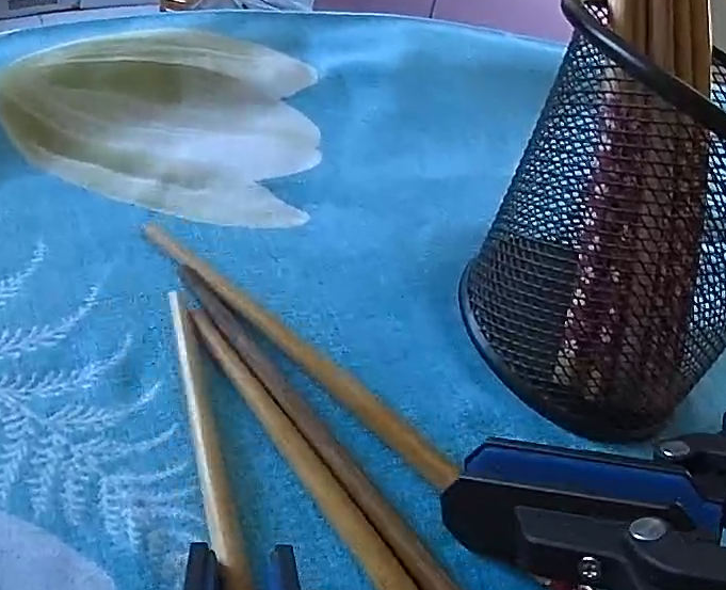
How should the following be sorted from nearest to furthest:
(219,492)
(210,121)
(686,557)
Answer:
(686,557), (219,492), (210,121)

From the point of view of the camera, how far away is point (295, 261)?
0.193 metres

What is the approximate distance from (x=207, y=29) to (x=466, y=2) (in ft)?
2.673

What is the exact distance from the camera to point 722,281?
147 millimetres

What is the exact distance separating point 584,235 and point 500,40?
242 mm

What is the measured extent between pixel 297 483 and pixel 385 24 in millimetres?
264

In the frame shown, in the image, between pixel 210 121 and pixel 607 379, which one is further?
pixel 210 121

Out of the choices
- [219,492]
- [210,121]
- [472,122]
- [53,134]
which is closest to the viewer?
[219,492]

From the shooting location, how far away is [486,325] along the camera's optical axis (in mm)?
185

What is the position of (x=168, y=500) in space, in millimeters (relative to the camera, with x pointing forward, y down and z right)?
(128, 43, -40)

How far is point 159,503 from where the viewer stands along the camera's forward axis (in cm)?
12.7

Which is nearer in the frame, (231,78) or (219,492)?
(219,492)

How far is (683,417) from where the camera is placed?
0.633 feet

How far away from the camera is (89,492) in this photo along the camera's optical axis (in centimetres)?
12.3

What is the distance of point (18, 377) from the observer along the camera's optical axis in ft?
0.454

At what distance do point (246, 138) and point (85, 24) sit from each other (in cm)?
9.6

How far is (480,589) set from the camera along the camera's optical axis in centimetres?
13.2

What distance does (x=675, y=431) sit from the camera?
18.7 cm

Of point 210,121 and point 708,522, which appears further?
point 210,121

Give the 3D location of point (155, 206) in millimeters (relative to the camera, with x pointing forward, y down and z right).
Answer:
(195, -29, -63)

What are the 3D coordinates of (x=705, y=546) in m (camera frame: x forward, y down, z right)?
(0.097, 0.040, 0.061)

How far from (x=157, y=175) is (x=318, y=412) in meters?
0.102

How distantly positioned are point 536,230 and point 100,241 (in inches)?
4.75
